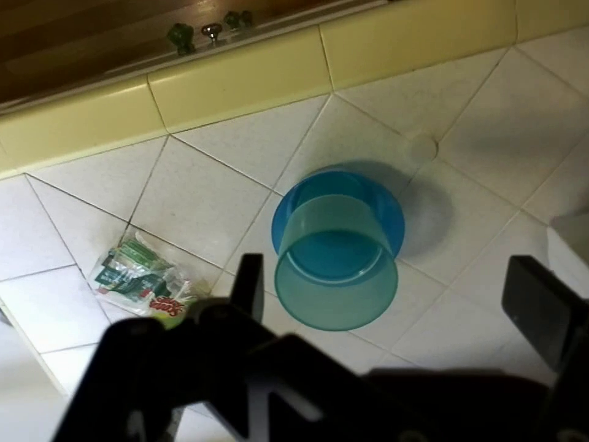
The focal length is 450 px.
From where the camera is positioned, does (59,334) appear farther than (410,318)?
Yes

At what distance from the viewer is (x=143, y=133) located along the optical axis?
0.414 metres

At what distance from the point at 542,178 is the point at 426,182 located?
4.28 inches

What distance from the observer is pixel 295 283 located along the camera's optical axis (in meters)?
0.347

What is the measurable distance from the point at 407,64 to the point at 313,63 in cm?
7.9

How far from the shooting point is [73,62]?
1295 mm

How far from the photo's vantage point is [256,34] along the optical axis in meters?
0.430

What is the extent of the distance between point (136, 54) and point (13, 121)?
3.178 ft

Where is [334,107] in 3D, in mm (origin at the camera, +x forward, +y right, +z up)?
(401, 36, 101)

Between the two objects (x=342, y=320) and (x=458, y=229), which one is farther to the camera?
(x=458, y=229)

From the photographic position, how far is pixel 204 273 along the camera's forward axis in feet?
1.602

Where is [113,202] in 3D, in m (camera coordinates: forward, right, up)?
(0.453, -0.182, 0.019)

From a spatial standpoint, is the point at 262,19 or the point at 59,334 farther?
the point at 262,19

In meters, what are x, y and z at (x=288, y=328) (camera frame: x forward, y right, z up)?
(0.521, -0.007, -0.124)

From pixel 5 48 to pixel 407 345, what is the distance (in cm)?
137.6

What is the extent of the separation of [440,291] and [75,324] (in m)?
0.420

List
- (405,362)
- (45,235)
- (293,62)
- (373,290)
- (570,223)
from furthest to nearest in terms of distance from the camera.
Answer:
(405,362)
(45,235)
(570,223)
(293,62)
(373,290)

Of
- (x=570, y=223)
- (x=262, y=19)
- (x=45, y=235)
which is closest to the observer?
(x=570, y=223)

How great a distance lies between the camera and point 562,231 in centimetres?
40.9

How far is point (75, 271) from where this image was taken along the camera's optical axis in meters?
0.495

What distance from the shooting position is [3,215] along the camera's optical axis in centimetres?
46.3

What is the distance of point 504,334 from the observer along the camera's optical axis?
51.2cm

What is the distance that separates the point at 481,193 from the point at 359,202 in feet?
0.459
